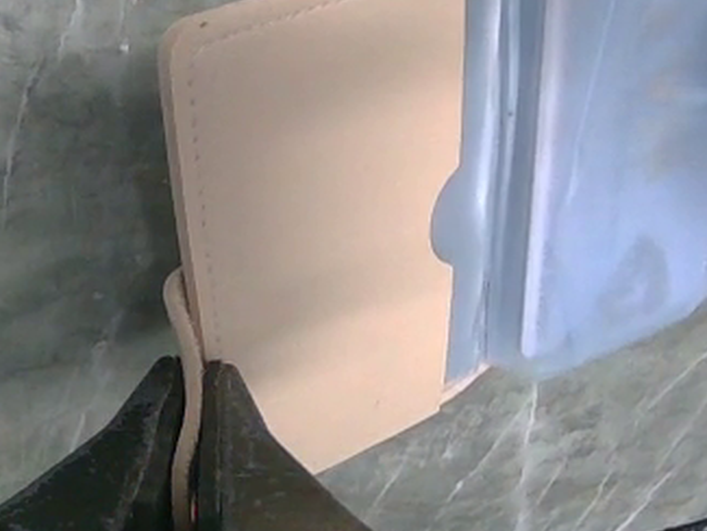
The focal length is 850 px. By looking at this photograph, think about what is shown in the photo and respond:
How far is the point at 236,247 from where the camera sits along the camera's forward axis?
0.466 feet

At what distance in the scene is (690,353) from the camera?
0.856ft

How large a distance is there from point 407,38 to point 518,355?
8.5 centimetres

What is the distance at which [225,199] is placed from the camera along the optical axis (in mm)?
137

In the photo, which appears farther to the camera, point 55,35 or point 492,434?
point 492,434

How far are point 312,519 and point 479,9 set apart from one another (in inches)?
4.26

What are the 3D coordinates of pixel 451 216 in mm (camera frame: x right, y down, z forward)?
(19, -10, 174)

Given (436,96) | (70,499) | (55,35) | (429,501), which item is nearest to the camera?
(70,499)

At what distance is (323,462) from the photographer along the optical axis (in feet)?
0.60

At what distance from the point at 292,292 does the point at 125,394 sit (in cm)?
4.2

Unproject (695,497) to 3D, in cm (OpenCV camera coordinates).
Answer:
(11.4, 7.8, 30.2)

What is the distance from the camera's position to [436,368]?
19.1 centimetres

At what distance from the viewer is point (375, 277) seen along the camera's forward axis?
0.548 ft

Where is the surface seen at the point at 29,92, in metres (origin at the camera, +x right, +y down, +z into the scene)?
(-0.052, -0.028, 0.131)

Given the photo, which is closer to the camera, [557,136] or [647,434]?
[557,136]

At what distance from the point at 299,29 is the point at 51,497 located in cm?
8.2

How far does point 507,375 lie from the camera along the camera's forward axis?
0.732 feet

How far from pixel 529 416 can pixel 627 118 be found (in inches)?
3.45

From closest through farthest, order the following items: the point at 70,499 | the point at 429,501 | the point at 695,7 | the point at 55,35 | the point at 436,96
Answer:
the point at 70,499 < the point at 55,35 < the point at 436,96 < the point at 695,7 < the point at 429,501

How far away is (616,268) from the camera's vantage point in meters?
0.20

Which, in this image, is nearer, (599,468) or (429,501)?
(429,501)

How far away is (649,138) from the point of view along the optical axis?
0.628 ft

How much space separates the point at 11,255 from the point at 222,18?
0.178 ft
